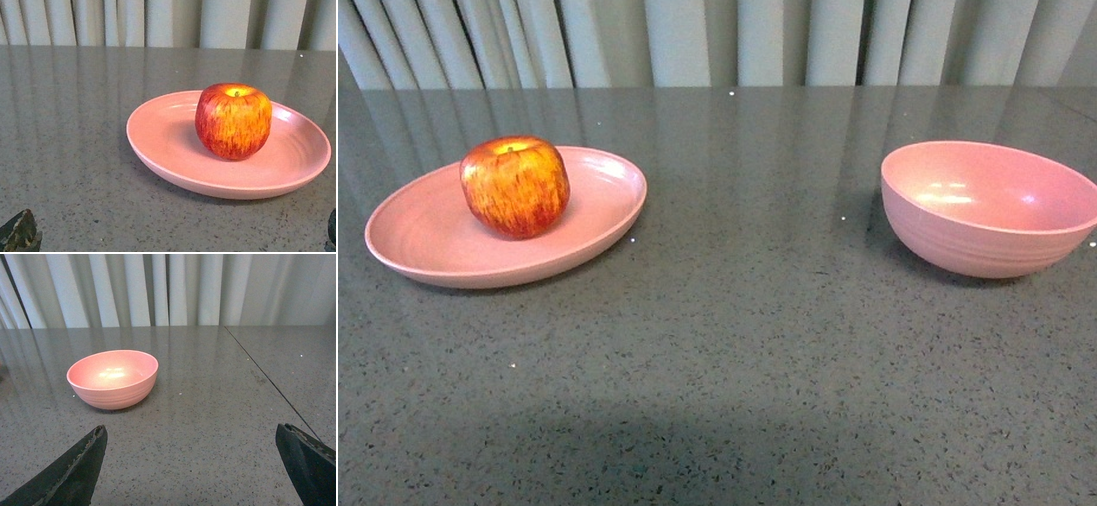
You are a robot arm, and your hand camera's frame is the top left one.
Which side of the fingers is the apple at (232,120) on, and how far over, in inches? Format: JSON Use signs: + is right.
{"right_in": 2.7}
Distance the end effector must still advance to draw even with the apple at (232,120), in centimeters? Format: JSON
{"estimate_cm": 19.4}
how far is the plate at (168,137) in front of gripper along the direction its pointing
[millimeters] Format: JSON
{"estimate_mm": 248}
